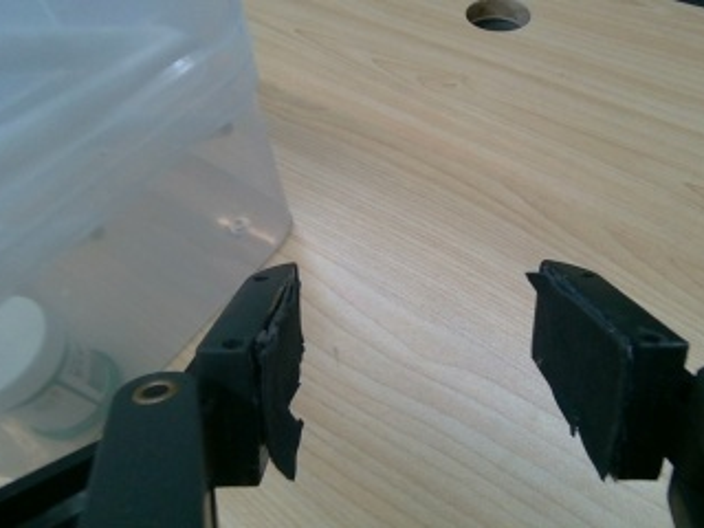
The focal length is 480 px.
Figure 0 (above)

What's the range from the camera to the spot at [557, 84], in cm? 30.9
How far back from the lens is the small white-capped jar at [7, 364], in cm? 15.3
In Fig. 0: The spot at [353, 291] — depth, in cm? 23.4
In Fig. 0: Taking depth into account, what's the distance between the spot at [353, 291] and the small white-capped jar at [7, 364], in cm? 13.5
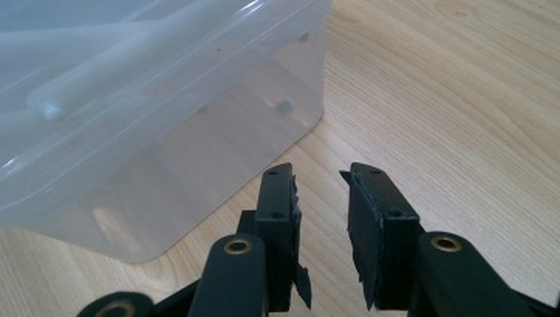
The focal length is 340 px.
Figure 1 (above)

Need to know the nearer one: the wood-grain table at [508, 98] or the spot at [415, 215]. spot at [415, 215]
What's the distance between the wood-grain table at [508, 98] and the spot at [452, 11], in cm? 9.5
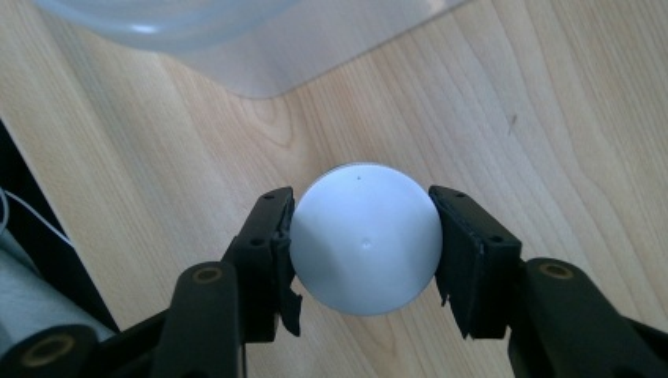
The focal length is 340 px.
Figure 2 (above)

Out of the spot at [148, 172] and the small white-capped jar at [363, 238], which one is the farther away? spot at [148, 172]
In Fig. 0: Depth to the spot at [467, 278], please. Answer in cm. 23.2
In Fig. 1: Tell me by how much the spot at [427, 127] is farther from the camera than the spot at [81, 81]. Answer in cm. 11.9
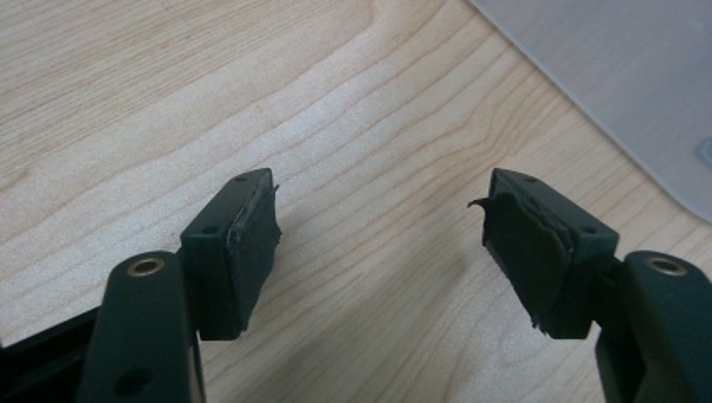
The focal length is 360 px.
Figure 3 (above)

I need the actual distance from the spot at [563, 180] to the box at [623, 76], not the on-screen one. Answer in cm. 5.6
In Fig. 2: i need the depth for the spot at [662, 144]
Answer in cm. 16.3
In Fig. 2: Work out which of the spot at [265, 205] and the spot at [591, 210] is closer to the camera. spot at [265, 205]
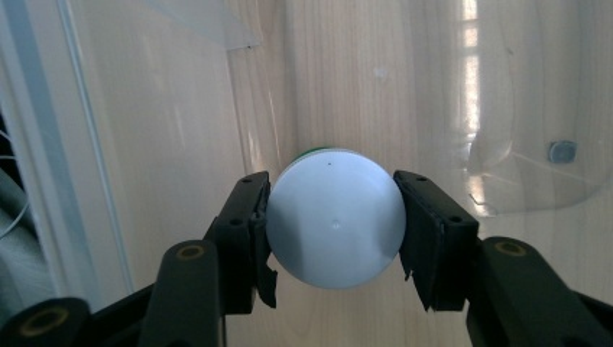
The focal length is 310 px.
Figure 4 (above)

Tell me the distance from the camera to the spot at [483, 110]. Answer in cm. 14.0
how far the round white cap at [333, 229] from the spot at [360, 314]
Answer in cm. 10.0
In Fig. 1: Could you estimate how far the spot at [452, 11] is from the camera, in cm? 27.6
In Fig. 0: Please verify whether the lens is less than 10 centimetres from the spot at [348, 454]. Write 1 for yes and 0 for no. 0
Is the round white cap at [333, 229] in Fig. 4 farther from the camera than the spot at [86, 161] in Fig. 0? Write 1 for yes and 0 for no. 0
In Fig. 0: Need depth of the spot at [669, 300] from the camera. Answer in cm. 21.4
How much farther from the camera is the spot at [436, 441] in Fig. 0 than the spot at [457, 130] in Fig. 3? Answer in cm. 6.2
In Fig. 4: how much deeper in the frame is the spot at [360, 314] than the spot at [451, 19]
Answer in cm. 3.3
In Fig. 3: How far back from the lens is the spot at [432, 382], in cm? 10.0
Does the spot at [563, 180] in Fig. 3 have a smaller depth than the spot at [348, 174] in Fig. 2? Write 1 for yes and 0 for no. 0
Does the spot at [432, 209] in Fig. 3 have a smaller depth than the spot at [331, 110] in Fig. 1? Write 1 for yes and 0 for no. 1
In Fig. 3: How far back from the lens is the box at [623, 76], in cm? 14.1
